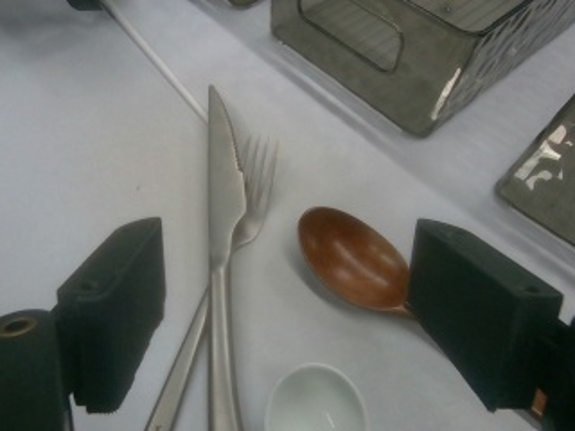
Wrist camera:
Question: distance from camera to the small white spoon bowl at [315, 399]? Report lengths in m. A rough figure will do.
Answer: About 0.17 metres.

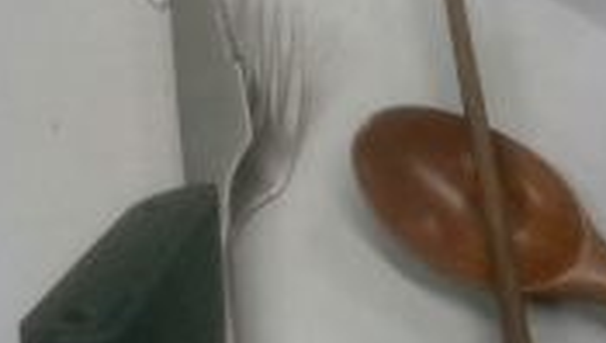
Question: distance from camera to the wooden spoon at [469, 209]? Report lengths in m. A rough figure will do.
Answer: About 0.18 metres.

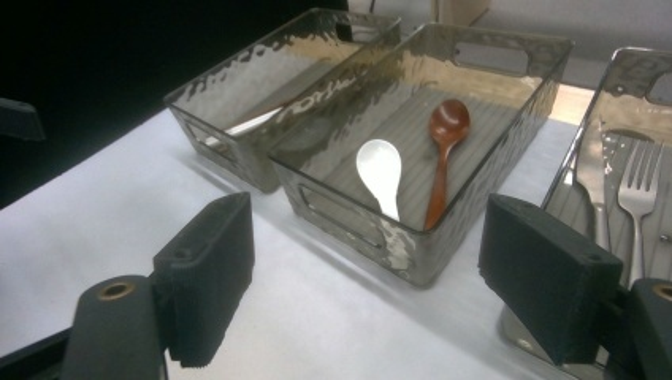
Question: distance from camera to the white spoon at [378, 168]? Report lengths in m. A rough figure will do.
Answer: About 0.33 metres.

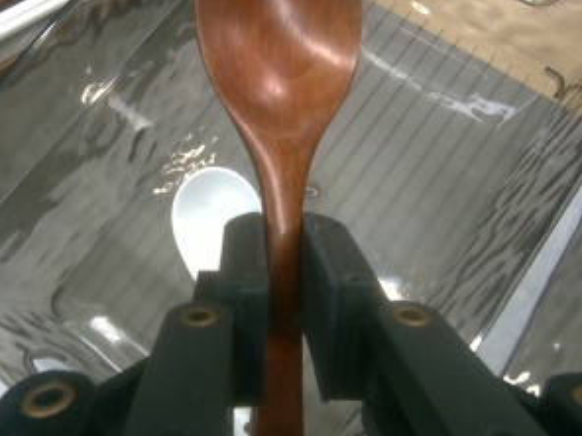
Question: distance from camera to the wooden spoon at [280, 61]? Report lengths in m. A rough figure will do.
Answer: About 0.08 metres.

